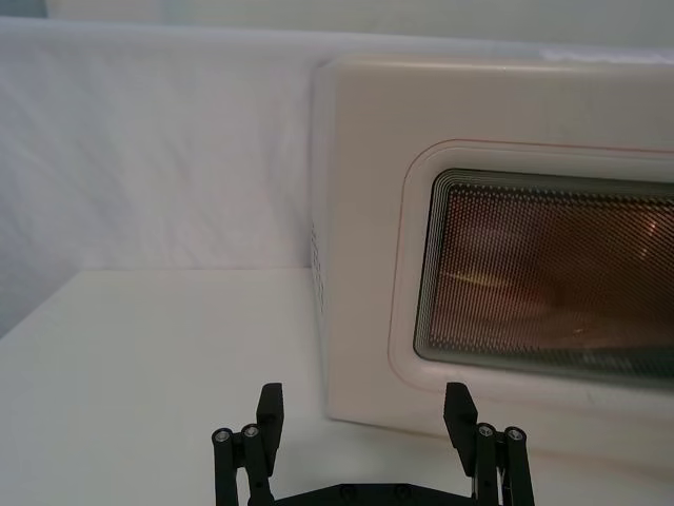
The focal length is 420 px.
<question>Guess how far pixel (22, 312) is from the lens. No need to be exact.</question>
<answer>56 cm</answer>
<question>What's the distance from my viewpoint to pixel (194, 350)? No need to be exact.</question>
<answer>42 cm</answer>
<question>From this vantage point, how far off is the door at (527, 274)? No need to be exact.</question>
<answer>27 cm</answer>
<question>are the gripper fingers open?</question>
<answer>Yes, they're apart.</answer>
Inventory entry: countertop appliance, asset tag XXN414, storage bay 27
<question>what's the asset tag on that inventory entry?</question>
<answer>XXN414</answer>
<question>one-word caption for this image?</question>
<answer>Microwave</answer>
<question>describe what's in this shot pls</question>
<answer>A black two-fingered gripper faces an off-white microwave with a dark mesh window, sitting on a white surface in front of a pale, sheet-like backdrop.</answer>
<question>Straight-line distance, pixel (139, 384) to the door at (527, 274)? No need to be exact.</question>
<answer>33 cm</answer>
